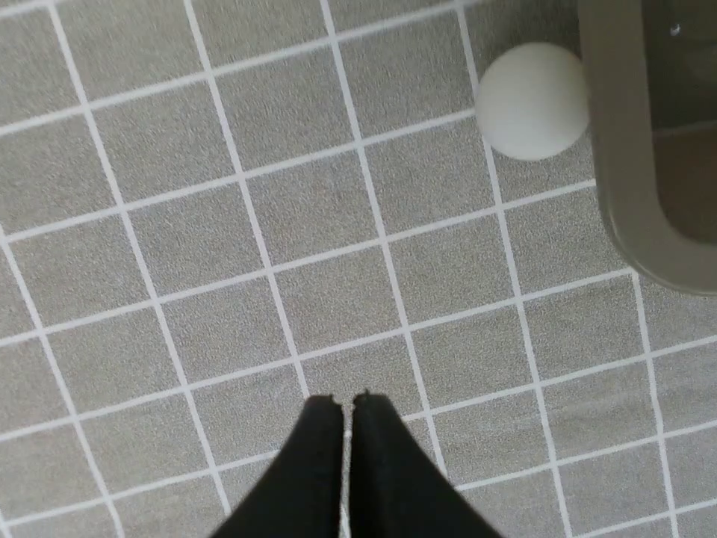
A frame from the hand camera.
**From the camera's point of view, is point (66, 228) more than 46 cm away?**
Nope

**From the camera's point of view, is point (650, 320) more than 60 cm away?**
Nope

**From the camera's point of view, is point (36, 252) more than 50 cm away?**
Nope

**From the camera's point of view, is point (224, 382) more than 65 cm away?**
Nope

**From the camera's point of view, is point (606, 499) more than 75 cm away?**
Nope

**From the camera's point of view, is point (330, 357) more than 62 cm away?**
Nope

